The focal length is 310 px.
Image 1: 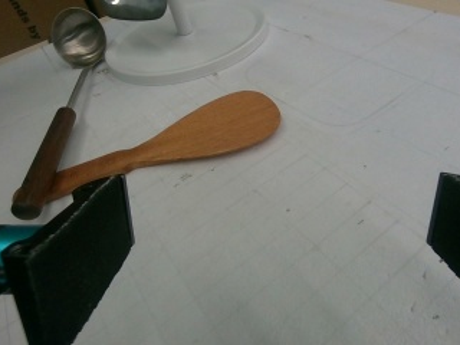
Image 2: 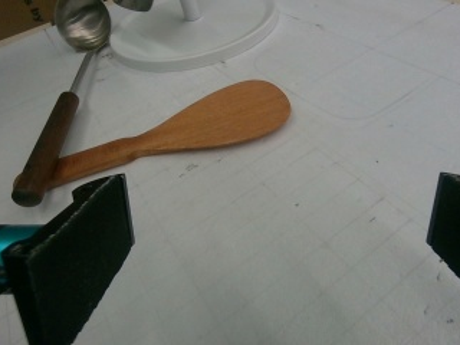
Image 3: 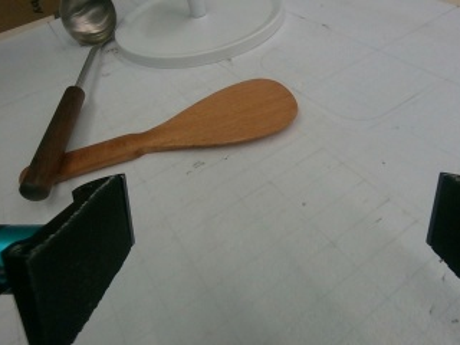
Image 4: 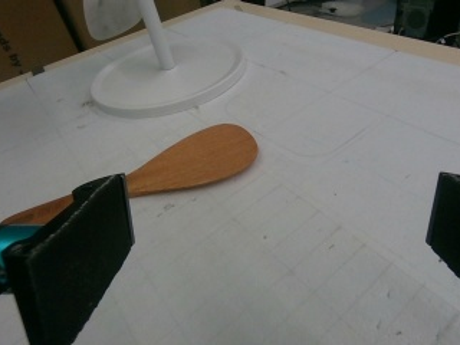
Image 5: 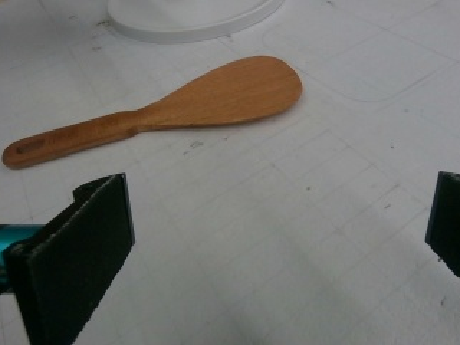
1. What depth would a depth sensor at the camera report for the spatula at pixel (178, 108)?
9.3 inches
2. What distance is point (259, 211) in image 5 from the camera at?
7.0 inches
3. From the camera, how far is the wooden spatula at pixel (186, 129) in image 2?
9.9 inches
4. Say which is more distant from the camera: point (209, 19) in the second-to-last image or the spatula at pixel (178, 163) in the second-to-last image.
Point (209, 19) in the second-to-last image
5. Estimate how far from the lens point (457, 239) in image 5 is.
3.1 inches
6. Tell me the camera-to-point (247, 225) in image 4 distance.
8.9 inches
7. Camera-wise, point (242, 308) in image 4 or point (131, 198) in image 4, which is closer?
Point (242, 308) in image 4
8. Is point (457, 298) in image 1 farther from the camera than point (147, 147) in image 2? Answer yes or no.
No
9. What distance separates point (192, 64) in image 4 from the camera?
16.7 inches
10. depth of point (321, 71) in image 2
11.2 inches
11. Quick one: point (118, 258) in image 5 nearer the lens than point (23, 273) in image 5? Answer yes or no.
No
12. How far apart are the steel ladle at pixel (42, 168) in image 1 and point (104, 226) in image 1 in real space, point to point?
7.8 inches
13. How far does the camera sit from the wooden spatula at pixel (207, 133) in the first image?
10.2 inches
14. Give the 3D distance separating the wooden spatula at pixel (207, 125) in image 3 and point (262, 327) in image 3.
6.0 inches
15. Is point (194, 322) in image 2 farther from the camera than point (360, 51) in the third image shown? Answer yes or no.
No
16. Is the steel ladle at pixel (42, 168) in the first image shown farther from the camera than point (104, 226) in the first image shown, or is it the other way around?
The steel ladle at pixel (42, 168) in the first image shown
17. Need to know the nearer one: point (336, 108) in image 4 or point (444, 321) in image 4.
Point (444, 321) in image 4
